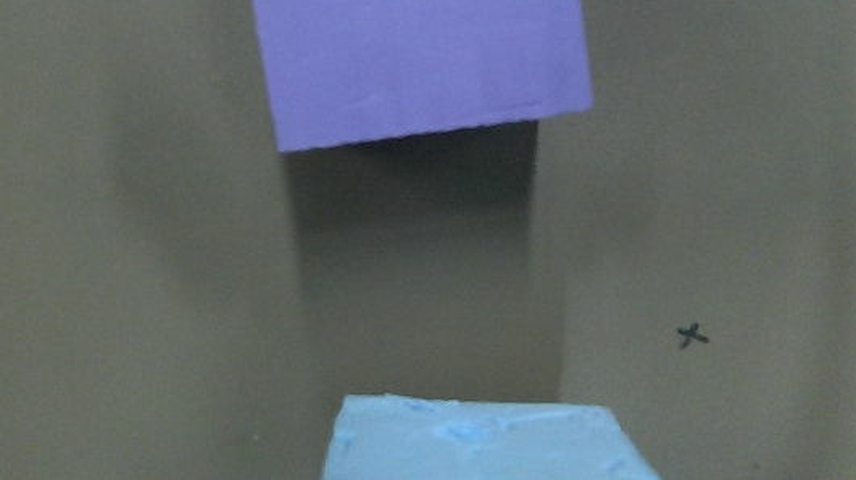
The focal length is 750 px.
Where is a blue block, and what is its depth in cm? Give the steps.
Pixel: (489, 459)
Endpoints: (326, 459), (645, 459)
Span in the image = 645 − 326 = 319 px
Real span ≈ 5.9 cm
Distance from the camera = focal length × real span ÷ span in the image = 750 × 5.9 ÷ 319 = 13.9 cm
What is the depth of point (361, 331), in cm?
20.3
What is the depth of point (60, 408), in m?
0.206
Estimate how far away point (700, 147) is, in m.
0.197
